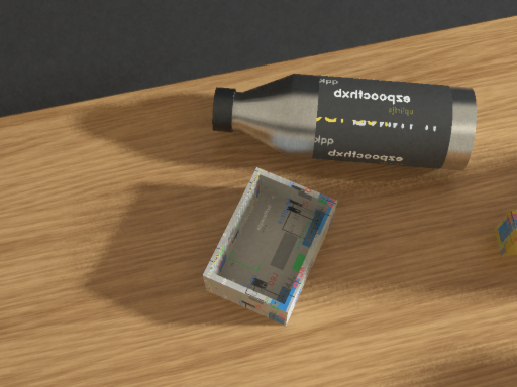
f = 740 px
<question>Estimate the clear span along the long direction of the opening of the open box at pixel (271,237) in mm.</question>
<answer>72</answer>
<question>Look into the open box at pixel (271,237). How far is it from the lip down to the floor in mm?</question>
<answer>31</answer>
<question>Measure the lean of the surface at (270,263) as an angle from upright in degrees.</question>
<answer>90</answer>
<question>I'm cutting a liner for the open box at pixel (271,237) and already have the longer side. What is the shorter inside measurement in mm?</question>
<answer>49</answer>
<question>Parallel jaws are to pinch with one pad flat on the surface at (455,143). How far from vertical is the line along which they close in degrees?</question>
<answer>49</answer>
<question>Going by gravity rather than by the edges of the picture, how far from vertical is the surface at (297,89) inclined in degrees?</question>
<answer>81</answer>
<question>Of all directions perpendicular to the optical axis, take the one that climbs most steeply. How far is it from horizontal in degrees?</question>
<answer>23</answer>
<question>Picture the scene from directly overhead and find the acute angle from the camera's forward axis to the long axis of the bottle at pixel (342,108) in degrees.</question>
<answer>85</answer>
